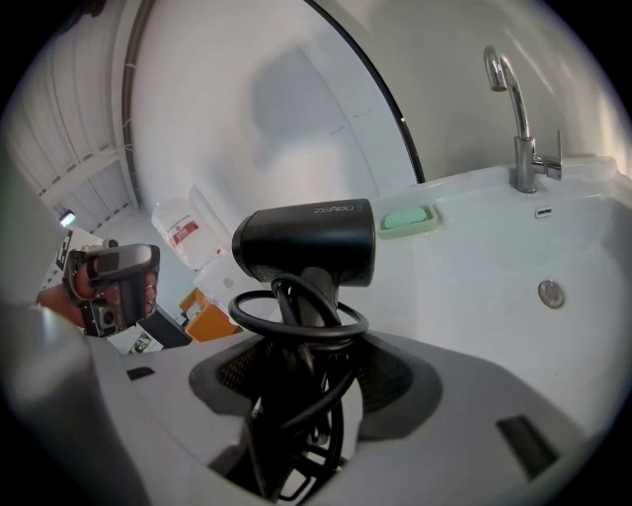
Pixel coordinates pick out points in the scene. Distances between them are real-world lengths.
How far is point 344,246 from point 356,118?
33.9 cm

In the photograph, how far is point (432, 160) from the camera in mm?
327

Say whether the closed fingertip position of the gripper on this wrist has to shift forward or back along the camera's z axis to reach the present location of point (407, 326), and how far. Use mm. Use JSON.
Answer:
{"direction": "forward", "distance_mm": 52}

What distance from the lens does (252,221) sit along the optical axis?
0.389 ft

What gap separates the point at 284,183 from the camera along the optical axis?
445 millimetres

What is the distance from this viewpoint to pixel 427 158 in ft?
1.09

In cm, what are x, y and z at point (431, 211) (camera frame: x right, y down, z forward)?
(22.7, -8.1, 24.9)

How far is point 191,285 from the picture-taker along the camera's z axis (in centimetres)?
236.0

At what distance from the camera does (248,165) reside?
17.87 inches

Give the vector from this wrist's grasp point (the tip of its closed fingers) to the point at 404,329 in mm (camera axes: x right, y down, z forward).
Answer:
(116, 42, 51)

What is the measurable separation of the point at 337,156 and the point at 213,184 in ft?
2.00

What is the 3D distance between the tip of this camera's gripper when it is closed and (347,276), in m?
0.05

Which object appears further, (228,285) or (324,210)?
(228,285)

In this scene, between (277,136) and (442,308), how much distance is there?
1.722ft

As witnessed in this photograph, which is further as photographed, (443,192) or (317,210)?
(443,192)

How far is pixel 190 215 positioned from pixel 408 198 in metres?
1.04

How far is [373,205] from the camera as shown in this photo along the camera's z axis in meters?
0.35

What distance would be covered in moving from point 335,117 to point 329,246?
13.90 inches

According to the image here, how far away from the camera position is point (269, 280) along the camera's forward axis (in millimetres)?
125

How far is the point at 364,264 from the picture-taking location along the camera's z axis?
10.6cm

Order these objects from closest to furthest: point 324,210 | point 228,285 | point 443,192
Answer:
point 324,210, point 443,192, point 228,285

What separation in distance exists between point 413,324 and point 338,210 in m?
0.17

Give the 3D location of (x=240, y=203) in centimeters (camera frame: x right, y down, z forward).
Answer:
(-33.5, -21.8, 59.4)

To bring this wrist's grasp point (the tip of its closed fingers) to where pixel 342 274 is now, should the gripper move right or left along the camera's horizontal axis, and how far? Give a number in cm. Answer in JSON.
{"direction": "right", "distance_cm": 2.6}

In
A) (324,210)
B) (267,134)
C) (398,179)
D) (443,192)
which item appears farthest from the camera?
(267,134)

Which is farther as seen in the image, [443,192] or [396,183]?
[396,183]

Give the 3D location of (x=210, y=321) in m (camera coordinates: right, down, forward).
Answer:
(-0.929, 0.603, 1.076)
